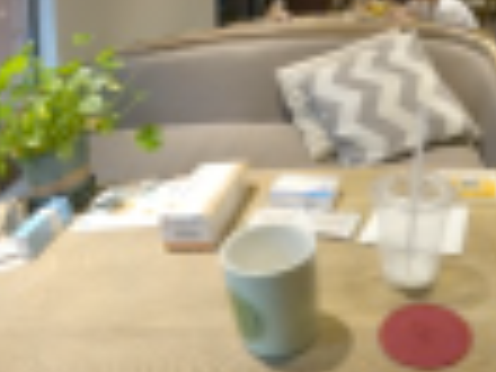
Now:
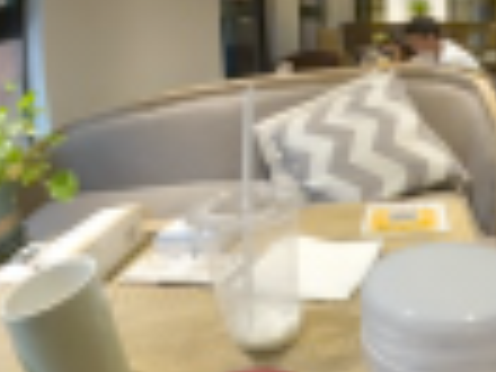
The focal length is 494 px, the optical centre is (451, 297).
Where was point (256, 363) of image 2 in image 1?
[411, 299]
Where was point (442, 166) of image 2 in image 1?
[457, 122]
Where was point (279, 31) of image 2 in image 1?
out of view
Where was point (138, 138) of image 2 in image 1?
[157, 78]
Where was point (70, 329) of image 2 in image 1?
[304, 281]
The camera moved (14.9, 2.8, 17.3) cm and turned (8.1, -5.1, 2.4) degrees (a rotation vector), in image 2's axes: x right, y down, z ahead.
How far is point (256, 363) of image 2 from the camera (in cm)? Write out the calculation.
In image 1: (411, 299)
Lens distortion: too large to triangulate
Estimated depth ≈ 33.9 cm
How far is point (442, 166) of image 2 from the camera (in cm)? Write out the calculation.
In image 1: (457, 122)
Lens distortion: too large to triangulate
Estimated depth ≈ 124.7 cm
